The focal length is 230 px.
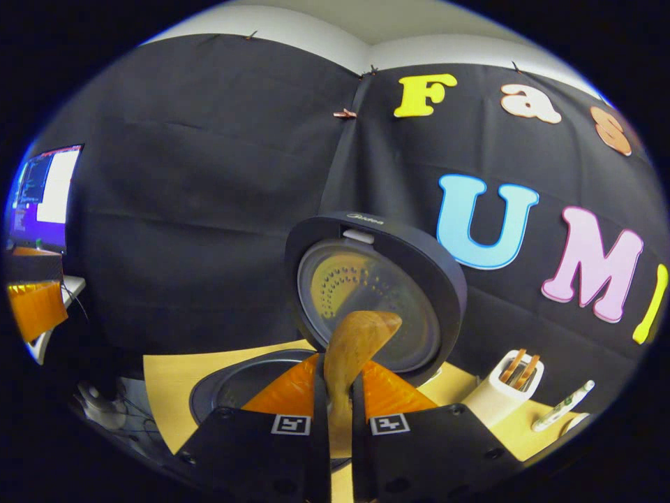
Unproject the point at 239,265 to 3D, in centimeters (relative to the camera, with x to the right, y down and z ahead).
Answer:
(-45.4, 7.0, 99.1)

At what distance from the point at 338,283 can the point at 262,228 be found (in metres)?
0.84

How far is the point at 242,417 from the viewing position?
0.182 ft

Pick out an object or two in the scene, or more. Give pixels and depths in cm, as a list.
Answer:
- wooden spoon (353, 346): 10.0 cm

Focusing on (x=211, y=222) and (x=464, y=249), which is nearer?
(x=464, y=249)

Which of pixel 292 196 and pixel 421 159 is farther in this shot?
pixel 292 196

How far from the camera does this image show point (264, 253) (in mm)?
1049

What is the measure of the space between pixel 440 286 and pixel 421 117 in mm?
881

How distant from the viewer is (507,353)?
47.3 cm

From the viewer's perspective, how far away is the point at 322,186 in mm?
1040

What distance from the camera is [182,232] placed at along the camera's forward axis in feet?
2.58

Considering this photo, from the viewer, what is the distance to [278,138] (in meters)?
0.87

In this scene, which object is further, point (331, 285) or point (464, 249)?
point (464, 249)

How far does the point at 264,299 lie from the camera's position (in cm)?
109.7

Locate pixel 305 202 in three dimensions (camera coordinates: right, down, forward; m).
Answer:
(-0.145, -0.269, 1.067)

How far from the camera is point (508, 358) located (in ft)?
1.20

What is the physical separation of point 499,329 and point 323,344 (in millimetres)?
581

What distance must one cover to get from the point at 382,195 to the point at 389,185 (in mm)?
52
